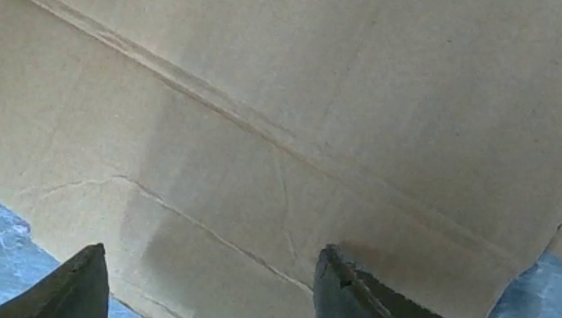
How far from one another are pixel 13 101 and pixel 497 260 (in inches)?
5.57

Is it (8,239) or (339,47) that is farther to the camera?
(8,239)

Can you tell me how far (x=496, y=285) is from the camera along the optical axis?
0.14m

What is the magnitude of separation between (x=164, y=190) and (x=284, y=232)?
3.6 cm

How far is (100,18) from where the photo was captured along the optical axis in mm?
166

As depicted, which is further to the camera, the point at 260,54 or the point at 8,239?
the point at 8,239

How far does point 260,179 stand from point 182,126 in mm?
26

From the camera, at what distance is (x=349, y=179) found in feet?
0.50

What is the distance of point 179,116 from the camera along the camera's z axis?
16.1cm

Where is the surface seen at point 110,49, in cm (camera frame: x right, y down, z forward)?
(-4.8, -3.1, 16.6)

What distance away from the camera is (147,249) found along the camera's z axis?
16.6 centimetres

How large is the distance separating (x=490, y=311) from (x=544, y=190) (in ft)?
0.10

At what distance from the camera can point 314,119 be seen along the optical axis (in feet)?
0.50

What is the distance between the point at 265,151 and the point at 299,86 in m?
0.02

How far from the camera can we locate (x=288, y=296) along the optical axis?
0.515ft

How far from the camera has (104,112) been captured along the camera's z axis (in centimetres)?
16.7

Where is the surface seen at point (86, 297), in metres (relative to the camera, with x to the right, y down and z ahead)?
(-0.039, 0.028, 0.117)

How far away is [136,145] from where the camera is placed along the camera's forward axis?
0.542 feet

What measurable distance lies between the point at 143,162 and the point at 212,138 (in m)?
0.02

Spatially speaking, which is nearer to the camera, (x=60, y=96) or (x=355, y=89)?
(x=355, y=89)

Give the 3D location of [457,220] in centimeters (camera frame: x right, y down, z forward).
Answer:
(4.1, 1.5, 14.6)
